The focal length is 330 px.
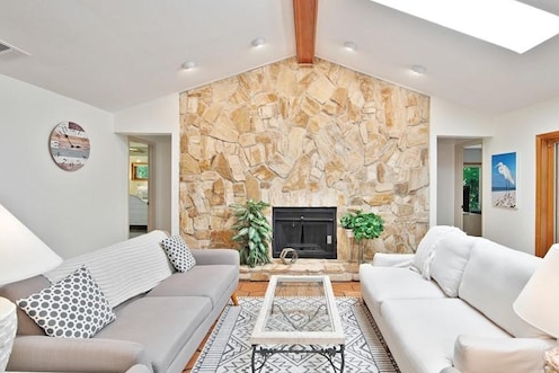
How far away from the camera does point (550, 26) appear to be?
8.25ft

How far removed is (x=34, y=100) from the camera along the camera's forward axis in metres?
3.45

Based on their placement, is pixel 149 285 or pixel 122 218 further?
pixel 122 218

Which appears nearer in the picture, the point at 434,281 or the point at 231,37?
the point at 434,281

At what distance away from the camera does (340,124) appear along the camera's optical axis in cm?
488

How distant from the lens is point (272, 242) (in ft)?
16.4

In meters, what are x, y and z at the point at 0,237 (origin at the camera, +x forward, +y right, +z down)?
(1.14, -0.91, 0.17)

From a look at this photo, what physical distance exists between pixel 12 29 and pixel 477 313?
12.9 ft

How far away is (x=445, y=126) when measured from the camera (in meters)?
4.70

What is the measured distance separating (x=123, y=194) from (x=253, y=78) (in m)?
2.59

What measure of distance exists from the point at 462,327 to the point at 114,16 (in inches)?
136

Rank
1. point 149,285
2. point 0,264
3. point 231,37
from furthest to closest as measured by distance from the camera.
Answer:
point 231,37 → point 149,285 → point 0,264

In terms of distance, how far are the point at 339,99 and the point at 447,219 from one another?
9.68 ft

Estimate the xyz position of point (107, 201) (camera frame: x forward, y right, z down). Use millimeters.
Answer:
(4707, -2347, 200)

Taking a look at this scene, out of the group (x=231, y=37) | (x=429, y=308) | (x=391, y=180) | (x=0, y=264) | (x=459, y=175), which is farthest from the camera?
(x=459, y=175)

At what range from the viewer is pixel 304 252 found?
5.00 m

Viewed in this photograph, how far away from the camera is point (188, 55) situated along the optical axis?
3.90 meters

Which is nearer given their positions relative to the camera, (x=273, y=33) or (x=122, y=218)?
(x=273, y=33)

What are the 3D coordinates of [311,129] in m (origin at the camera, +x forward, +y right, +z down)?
(4.90, 0.49, -0.86)

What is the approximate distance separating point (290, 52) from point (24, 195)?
11.7ft

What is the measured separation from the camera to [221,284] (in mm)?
2961

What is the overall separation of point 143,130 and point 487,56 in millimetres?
4427

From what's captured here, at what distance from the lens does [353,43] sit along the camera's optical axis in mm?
4017
